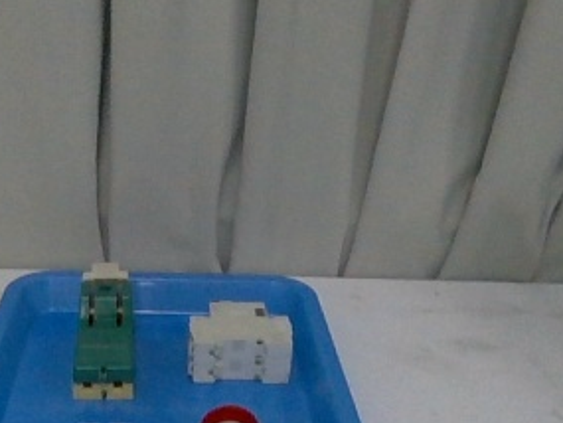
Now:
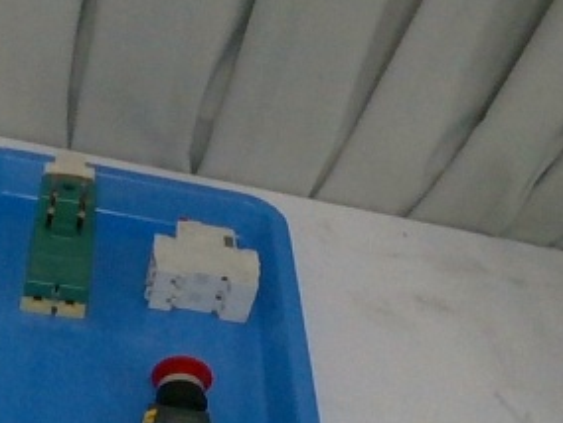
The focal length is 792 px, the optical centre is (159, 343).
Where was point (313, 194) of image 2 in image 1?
[340, 273]
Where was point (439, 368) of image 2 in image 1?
[490, 398]
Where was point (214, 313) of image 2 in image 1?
[256, 378]
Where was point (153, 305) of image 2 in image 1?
[197, 379]
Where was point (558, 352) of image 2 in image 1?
out of view
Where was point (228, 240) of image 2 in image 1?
[259, 311]
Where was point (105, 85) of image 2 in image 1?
[129, 204]
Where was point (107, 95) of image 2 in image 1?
[132, 213]
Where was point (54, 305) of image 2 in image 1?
[103, 389]
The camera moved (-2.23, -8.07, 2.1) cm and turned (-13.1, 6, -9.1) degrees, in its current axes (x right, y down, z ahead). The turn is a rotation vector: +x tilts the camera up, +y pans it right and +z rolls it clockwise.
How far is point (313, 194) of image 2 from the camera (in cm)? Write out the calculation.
Same point in image 1: (340, 273)
Lens distortion: small
Without the rotation = (340, 273) rotated by (13.1, -6, 9.1) degrees = (284, 112)
Disparity in y = 112 − 194 = -82 px
Pixels from centre = 112 − 343 = -231 px
Depth = (focal length × move down − pixels from centre × move ahead) ÷ disparity = (792 × (-8.07) − (-231) × 2.1) ÷ (-82) = (-6391.44 − (-485.1)) ÷ (-82) = -5906.34 ÷ (-82) = 72.0 cm
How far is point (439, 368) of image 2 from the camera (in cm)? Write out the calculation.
Same point in image 1: (490, 398)
Lens distortion: small
Without the rotation = (490, 398) rotated by (13.1, -6, 9.1) degrees = (399, 262)
Disparity in y = 262 − 368 = -106 px
Pixels from centre = 262 − 343 = -81 px
Depth = (focal length × move down − pixels from centre × move ahead) ÷ disparity = (792 × (-8.07) − (-81) × 2.1) ÷ (-106) = (-6391.44 − (-170.1)) ÷ (-106) = -6221.34 ÷ (-106) = 58.7 cm
